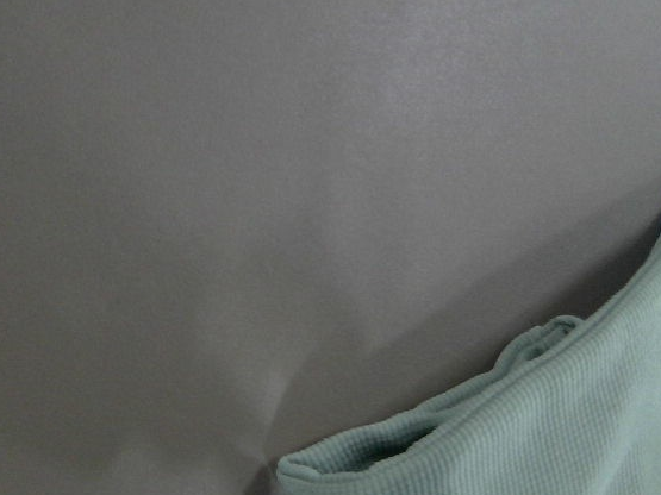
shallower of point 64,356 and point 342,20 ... Point 64,356
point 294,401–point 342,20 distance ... 11.5 cm
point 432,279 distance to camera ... 18.2 cm
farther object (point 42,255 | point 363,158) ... Point 363,158
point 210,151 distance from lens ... 15.3 cm
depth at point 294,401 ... 16.6 cm
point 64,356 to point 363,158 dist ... 10.0 cm
